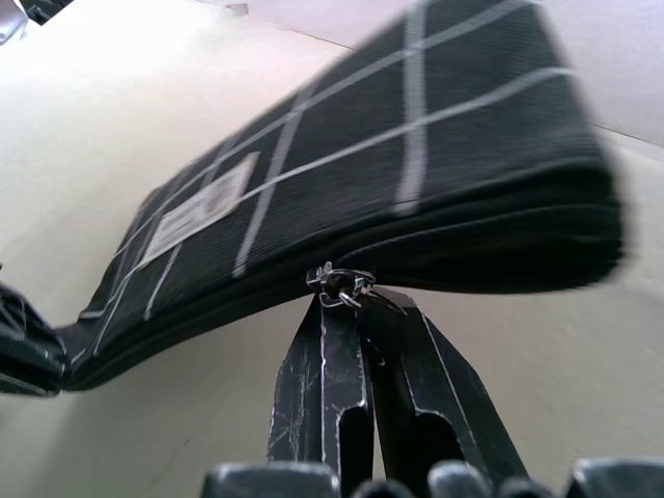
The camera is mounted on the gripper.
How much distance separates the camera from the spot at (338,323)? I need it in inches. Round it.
It's 3 inches away.
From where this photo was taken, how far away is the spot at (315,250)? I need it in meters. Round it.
It's 0.09 meters away.
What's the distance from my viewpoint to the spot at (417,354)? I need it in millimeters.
Estimated at 71 millimeters.
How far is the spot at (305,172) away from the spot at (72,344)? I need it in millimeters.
Around 120 millimeters.
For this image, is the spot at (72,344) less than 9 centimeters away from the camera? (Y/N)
N.
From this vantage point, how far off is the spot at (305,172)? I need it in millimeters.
109 millimeters from the camera.
